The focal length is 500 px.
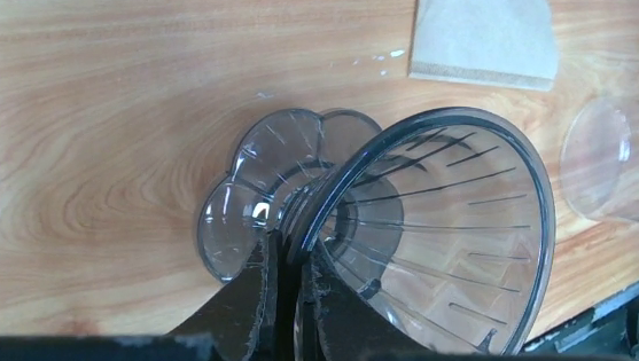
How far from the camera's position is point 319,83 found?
0.236 m

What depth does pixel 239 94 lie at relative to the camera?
215mm

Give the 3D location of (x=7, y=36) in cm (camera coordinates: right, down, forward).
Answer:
(-10.8, -5.0, 16.5)

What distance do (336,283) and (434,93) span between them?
198 millimetres

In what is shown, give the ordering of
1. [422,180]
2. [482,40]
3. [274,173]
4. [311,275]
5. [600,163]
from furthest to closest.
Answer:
[600,163] > [482,40] > [274,173] > [422,180] > [311,275]

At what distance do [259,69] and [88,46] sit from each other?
0.071m

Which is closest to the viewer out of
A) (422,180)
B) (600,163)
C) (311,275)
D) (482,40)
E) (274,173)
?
(311,275)

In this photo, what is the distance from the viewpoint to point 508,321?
0.571ft

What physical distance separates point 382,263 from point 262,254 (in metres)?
0.075

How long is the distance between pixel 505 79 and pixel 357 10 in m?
0.114

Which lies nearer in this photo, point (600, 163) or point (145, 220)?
point (145, 220)

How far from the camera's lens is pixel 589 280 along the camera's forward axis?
0.398 metres

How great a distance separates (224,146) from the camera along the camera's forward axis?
0.215m

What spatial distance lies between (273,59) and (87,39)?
0.078 meters

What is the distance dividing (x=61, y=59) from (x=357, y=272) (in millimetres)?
132

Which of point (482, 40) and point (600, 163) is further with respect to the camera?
point (600, 163)

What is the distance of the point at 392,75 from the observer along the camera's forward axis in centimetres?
25.9

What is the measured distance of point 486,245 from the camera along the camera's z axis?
0.177 m

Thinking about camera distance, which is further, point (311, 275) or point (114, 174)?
point (114, 174)

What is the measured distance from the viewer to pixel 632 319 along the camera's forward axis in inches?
17.12

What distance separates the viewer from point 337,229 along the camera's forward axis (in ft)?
0.578

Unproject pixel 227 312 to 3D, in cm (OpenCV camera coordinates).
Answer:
(-1.6, 2.3, 8.5)

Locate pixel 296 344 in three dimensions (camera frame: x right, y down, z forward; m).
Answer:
(-0.005, 0.035, 0.104)
